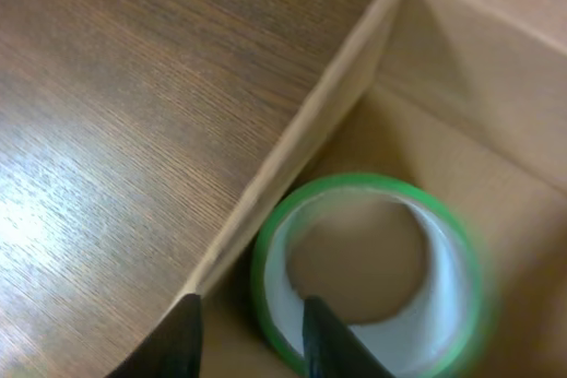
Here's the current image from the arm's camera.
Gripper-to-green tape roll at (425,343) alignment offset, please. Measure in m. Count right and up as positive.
[0.070, -0.049]
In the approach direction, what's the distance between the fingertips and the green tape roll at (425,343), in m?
0.032
